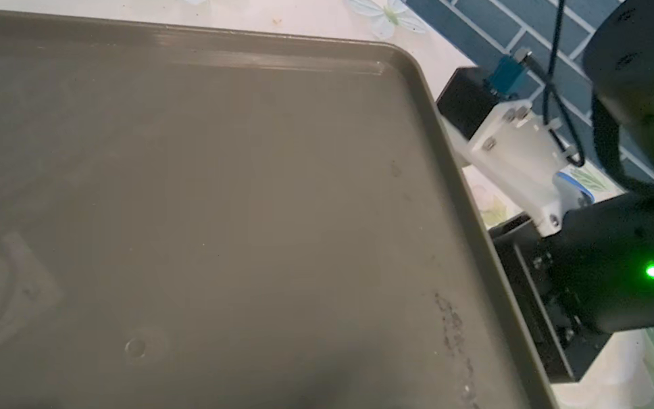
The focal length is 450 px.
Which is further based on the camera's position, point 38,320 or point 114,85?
point 114,85

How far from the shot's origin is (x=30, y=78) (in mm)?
134

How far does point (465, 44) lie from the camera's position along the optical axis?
0.62m

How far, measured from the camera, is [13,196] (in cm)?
11.7

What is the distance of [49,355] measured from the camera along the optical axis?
104mm

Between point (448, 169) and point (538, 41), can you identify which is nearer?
point (448, 169)

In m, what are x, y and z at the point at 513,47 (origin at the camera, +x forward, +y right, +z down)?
(0.585, 0.236, -0.187)

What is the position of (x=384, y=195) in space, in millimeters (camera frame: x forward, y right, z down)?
(157, 19, -3)

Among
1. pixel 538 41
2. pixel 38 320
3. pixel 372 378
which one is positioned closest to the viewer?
pixel 38 320

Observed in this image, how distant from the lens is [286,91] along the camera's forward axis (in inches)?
6.46

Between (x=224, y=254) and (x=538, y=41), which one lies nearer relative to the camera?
(x=224, y=254)

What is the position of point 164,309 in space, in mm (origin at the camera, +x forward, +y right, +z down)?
(117, -43, 26)

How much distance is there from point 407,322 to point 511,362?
34 mm

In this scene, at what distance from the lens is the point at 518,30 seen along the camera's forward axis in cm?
57.1

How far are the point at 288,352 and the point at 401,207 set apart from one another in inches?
2.38

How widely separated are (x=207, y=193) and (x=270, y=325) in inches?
1.64

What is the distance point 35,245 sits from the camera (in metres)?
0.11

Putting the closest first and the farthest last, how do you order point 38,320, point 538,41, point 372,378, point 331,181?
point 38,320 → point 372,378 → point 331,181 → point 538,41

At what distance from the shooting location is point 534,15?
55.0cm

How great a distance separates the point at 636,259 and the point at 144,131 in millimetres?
199

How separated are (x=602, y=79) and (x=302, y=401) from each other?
0.14m

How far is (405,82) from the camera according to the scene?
0.603 ft
